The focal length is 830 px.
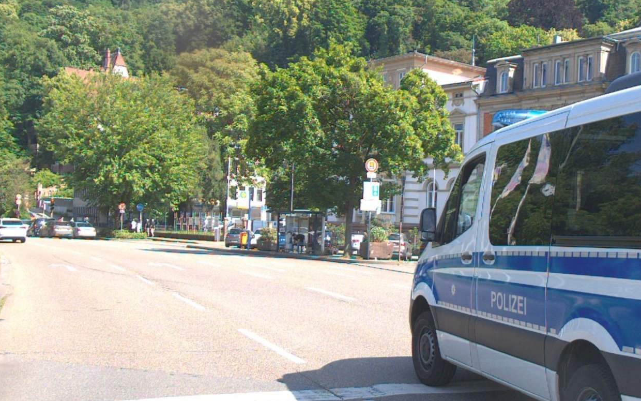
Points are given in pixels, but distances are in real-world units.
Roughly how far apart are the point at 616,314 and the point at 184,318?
31.3 feet

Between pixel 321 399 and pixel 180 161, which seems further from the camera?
pixel 180 161

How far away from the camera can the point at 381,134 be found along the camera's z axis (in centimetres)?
3922

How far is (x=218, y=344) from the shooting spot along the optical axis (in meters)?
10.6

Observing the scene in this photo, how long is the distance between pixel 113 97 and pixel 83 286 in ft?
181

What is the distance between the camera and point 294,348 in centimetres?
1038

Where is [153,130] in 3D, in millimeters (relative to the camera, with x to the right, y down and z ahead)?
(-15426, -6172, 77868)

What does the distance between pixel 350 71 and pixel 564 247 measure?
120 feet

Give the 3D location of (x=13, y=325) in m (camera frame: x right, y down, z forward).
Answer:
(-4.51, 1.75, 12.36)

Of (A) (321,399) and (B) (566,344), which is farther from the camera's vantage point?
(A) (321,399)

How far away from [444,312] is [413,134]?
104 feet

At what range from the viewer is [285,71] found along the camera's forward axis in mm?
43861

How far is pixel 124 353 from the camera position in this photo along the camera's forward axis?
987 centimetres

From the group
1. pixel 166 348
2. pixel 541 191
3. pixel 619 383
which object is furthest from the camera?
pixel 166 348

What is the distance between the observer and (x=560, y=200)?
5.65 meters

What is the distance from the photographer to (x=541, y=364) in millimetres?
5728

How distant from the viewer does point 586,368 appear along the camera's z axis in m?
5.36

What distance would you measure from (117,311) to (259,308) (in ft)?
8.39

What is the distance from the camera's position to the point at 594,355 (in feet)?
17.4

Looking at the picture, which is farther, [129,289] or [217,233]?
[217,233]

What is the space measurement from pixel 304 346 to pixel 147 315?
4343 millimetres

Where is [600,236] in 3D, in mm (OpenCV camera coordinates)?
(1716, 208, 5062)

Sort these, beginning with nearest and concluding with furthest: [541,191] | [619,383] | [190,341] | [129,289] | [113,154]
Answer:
[619,383] < [541,191] < [190,341] < [129,289] < [113,154]
